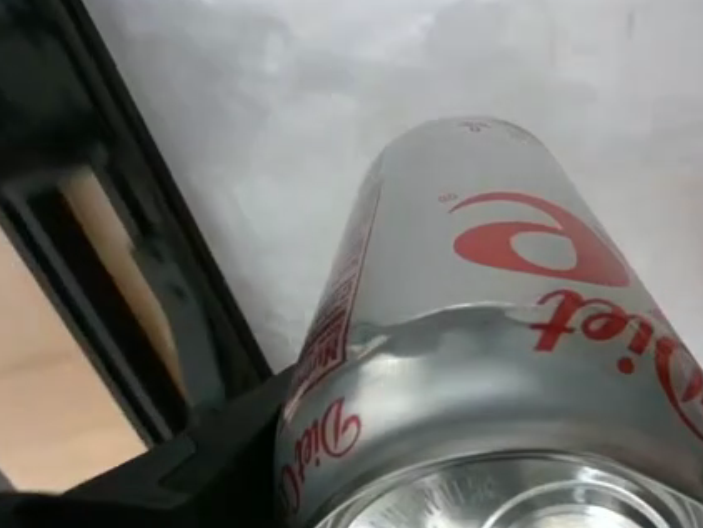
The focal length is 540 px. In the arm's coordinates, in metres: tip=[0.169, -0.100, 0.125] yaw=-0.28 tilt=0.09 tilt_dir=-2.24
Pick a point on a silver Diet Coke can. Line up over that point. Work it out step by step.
Silver Diet Coke can: pixel (505, 430)
Going straight down, the gripper lands at: (451, 204)
Gap right in the image ≈ 0.001 m
Gap up in the image ≈ 0.024 m (measured parallel to the ground, though from here the point appears below the landing spot)
Image right, in the arm's axes = (cos(yaw), sin(yaw)) = (cos(-0.28), sin(-0.28)) = (0.961, -0.276)
Image up, in the arm's axes = (-sin(yaw), cos(yaw)) = (0.276, 0.961)
Move = gap right × image right + gap up × image up = 0.001 × (0.961, -0.276) + 0.024 × (0.276, 0.961) = (0.008, 0.023) m
Target = tip + move = (0.169, -0.100) + (0.008, 0.023) = (0.177, -0.077) m
Length of the move = √(0.008² + 0.023²) = 0.024 m
Lined up before the move (within 0.02 m)? 0.024 ≥ 0.02, so no
